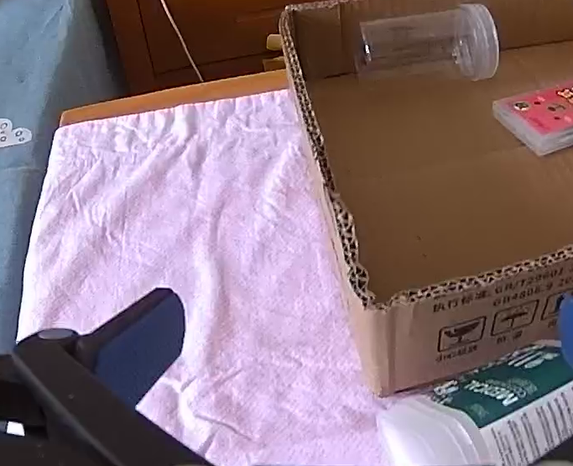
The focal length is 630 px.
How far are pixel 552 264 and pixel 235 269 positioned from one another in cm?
17.6

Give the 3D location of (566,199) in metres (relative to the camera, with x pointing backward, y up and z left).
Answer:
(-0.322, 0.016, -0.154)

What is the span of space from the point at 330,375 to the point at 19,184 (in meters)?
0.390

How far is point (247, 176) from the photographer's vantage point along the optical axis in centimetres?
39.1

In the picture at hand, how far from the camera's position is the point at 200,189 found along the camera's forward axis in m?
0.388

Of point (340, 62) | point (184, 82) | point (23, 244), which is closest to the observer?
point (340, 62)

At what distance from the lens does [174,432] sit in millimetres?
282

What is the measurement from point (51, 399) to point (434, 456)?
152 mm

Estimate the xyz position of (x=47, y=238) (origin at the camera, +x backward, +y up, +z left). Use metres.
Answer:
(-0.375, -0.007, 0.151)

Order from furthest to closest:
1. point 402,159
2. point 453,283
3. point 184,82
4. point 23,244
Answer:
point 184,82, point 23,244, point 402,159, point 453,283

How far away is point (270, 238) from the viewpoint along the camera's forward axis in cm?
35.6

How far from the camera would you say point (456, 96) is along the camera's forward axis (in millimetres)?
403

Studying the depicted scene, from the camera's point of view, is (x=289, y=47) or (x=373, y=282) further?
(x=289, y=47)

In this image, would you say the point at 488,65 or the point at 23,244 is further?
the point at 23,244

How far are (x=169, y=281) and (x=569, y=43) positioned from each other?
34.5cm

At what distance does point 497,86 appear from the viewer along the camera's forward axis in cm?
40.7

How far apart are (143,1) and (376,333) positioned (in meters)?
0.784

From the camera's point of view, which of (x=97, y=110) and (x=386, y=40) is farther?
(x=97, y=110)

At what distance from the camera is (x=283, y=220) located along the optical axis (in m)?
0.363

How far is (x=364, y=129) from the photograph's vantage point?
0.387m

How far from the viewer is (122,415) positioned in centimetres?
7.8

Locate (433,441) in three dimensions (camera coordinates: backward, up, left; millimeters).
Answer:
(-202, -72, -48)

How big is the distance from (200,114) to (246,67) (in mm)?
590
